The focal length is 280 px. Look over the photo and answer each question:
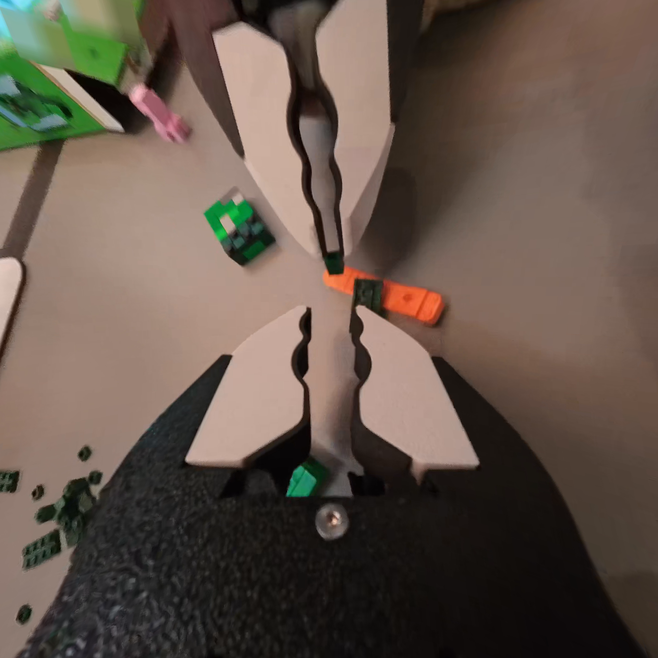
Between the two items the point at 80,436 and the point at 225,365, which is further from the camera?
the point at 80,436

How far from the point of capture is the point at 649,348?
124 millimetres

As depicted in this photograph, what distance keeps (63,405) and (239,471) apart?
258 mm

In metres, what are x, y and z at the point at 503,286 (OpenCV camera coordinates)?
(0.094, -0.023, 0.148)

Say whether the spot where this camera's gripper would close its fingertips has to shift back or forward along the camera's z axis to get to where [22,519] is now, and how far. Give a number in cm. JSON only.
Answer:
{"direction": "forward", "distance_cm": 6.8}

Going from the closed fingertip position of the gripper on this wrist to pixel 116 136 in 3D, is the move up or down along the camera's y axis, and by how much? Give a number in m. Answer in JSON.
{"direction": "up", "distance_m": 0.193}

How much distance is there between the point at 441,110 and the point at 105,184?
0.314m

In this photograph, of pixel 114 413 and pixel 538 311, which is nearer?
pixel 538 311

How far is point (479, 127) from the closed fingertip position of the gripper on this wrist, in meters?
0.152

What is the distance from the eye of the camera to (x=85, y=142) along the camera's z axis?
1.006ft

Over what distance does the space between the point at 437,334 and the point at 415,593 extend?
12.5 centimetres

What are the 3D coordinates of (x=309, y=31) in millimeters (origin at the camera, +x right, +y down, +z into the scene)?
(-8, -125, 116)

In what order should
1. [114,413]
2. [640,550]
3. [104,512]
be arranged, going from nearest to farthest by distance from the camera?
[104,512]
[640,550]
[114,413]

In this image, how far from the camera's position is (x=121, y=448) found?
0.653 ft

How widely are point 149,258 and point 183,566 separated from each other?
0.251 m

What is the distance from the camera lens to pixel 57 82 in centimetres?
24.4

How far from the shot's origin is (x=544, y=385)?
132 mm

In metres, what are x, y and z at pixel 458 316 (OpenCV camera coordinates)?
(0.071, -0.007, 0.151)

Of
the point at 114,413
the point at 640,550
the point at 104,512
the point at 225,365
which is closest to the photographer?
the point at 104,512

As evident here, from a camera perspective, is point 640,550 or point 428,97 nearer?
point 640,550

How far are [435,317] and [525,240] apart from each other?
0.215 ft

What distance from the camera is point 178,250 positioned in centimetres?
22.6

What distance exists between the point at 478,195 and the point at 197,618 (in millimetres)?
202

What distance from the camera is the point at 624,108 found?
0.149m

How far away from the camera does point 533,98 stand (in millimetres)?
166

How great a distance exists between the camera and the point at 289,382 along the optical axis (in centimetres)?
8.4

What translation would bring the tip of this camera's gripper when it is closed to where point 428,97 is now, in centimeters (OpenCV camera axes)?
(6.7, -14.8, 4.4)
